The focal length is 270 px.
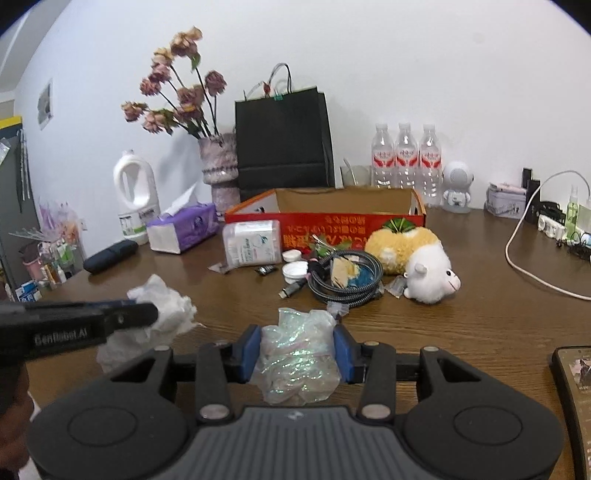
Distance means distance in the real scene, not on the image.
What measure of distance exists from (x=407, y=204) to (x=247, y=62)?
663mm

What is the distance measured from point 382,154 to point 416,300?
49.7cm

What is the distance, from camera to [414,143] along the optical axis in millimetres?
628

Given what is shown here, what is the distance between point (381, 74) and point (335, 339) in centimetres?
75.8

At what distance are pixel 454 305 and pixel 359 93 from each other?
2.086ft

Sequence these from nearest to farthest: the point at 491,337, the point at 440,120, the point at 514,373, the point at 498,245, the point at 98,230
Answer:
the point at 514,373 → the point at 491,337 → the point at 498,245 → the point at 440,120 → the point at 98,230

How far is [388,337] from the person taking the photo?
249 mm

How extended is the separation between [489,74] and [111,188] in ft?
5.349

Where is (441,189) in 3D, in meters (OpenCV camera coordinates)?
(0.390, -0.208, 0.648)

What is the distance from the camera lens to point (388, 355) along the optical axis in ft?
0.284

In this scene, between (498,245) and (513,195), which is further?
(513,195)

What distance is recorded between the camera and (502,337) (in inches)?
8.46

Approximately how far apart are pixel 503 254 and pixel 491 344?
0.253m

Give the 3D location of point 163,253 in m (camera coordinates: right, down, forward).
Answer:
(-0.287, -0.028, 0.540)

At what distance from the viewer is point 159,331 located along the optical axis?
19.2 cm

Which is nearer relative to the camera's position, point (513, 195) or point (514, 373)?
point (514, 373)

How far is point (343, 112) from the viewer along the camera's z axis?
680mm

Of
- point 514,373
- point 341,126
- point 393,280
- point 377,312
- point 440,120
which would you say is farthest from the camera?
point 341,126

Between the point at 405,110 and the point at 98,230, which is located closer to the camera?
the point at 405,110

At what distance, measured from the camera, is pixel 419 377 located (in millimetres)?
82

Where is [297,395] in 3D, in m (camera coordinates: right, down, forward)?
(0.000, 0.060, 0.118)

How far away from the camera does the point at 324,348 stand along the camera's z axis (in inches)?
5.00

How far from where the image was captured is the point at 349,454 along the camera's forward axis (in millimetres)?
43
